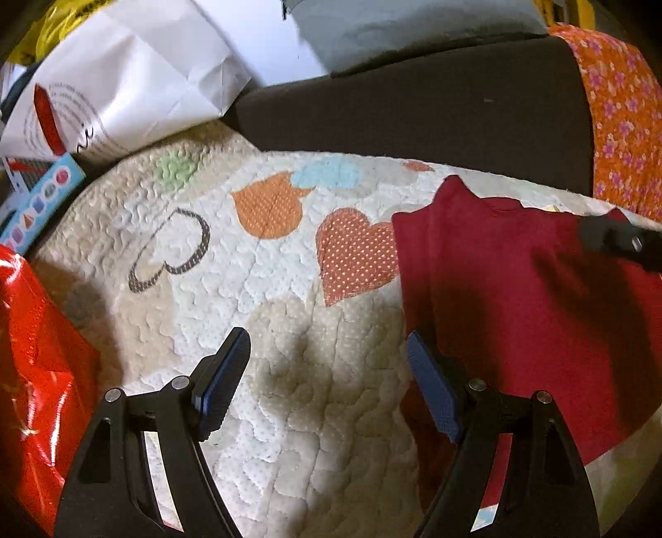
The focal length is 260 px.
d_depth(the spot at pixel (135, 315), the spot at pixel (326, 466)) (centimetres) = 6.6
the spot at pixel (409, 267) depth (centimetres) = 17.8
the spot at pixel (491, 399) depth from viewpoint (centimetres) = 6.3
